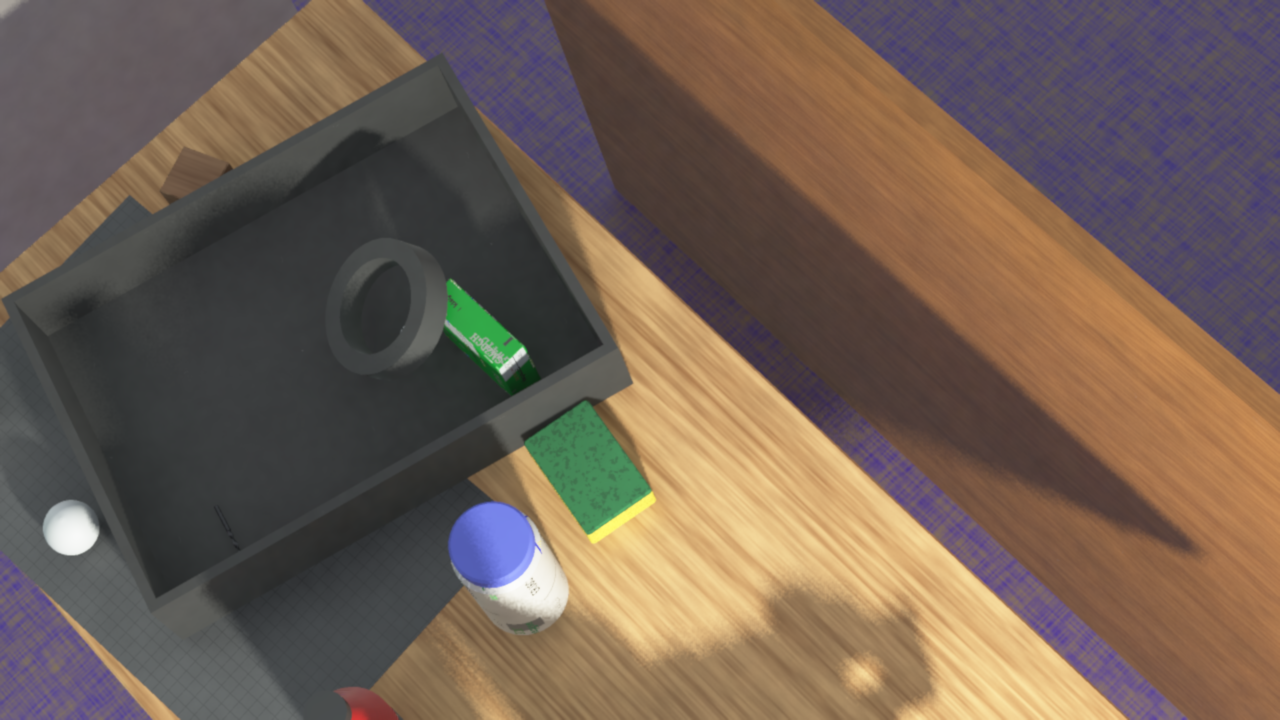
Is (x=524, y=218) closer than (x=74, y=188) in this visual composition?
Yes

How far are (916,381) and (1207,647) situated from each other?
0.364 metres

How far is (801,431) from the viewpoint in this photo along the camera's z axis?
6.247 feet

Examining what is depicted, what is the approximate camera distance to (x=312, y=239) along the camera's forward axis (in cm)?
202.6

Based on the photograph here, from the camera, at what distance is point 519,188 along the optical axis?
193.3 centimetres

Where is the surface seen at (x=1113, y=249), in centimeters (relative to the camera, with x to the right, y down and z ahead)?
(50.9, -11.9, 267.9)

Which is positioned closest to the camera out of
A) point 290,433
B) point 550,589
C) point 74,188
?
point 550,589

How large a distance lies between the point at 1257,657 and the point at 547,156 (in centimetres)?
106.7

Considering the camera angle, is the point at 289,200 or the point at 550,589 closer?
the point at 550,589

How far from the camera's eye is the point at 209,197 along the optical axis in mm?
1980

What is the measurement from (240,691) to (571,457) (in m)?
0.309

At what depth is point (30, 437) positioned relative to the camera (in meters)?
2.003

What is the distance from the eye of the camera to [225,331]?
2.008m

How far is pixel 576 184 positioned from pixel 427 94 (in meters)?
0.800

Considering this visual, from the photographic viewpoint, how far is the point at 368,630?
1898 mm

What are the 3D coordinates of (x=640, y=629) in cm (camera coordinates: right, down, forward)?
(0.0, 20.2, 186.6)

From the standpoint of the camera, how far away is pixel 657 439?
1920 mm
